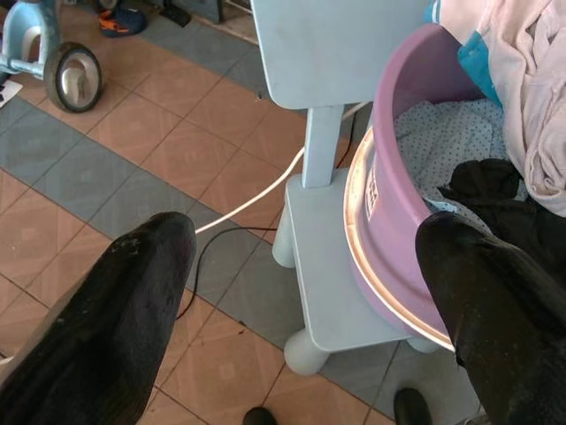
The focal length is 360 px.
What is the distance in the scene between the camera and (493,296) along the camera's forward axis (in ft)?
0.221

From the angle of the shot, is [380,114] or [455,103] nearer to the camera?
[380,114]

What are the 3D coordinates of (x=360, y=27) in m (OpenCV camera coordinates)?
(0.076, -0.187, 0.362)

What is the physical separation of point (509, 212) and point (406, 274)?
0.097 meters

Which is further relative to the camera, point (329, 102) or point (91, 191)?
point (91, 191)

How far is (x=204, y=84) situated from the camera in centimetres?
103.2

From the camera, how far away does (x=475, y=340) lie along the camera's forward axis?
74 mm

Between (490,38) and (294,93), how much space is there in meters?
0.198

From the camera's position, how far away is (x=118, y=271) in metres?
0.065

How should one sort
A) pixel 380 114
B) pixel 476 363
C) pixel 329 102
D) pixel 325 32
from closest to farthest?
pixel 476 363 → pixel 380 114 → pixel 325 32 → pixel 329 102

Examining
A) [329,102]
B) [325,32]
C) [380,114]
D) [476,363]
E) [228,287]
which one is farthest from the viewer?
[228,287]

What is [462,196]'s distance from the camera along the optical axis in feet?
1.066

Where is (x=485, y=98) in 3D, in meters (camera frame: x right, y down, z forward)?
(0.211, -0.119, 0.377)

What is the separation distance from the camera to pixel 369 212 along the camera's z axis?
358 millimetres

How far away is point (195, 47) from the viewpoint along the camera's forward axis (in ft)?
3.538

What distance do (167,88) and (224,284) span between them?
1.916 ft

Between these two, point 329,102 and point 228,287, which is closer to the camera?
point 329,102

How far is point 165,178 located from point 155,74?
33.1cm

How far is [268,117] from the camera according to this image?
3.297ft

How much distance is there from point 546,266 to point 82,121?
3.518ft

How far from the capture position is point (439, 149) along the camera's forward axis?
37.1 cm

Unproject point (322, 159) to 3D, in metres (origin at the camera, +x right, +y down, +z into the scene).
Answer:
(0.056, -0.079, 0.547)
